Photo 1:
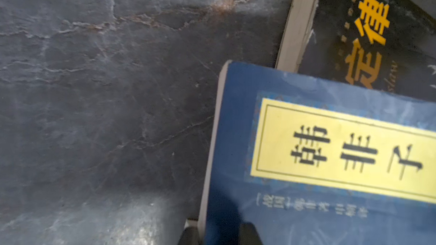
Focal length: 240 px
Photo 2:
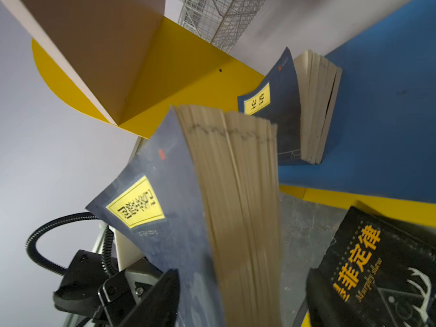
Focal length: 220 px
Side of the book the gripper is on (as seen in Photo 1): left
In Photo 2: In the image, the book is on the right.
